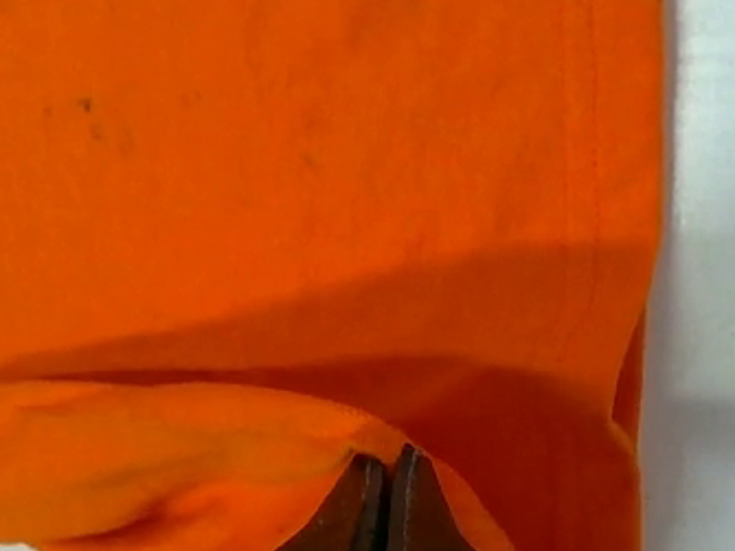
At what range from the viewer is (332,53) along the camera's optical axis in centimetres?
19.8

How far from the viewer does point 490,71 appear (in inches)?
7.09

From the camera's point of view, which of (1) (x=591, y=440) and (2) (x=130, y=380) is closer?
(1) (x=591, y=440)

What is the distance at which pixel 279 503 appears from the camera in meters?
0.215

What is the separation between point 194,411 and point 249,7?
0.321 feet

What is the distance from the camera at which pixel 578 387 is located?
176 millimetres

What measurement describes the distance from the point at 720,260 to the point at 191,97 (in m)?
0.131

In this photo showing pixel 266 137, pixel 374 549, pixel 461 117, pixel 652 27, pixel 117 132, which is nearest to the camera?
pixel 374 549

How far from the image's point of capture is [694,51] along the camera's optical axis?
160mm

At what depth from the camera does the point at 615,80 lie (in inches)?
6.56

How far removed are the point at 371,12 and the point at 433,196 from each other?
41mm

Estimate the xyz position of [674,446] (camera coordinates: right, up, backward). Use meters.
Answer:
(0.064, -0.036, -0.174)

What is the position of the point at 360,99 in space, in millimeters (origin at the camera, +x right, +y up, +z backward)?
(-1, 38, -197)

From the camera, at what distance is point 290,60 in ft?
0.669

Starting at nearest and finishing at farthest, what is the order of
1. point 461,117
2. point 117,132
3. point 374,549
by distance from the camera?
1. point 374,549
2. point 461,117
3. point 117,132

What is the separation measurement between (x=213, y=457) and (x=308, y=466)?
2.8 cm

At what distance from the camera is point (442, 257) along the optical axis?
0.633 ft

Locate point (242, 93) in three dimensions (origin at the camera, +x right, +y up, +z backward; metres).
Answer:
(-0.029, 0.043, -0.212)

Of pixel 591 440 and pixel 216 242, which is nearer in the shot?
pixel 591 440

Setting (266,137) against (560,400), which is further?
(266,137)

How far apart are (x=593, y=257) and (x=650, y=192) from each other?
0.057ft

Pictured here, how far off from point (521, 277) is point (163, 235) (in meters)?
0.100

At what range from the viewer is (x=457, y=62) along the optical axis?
0.602 ft
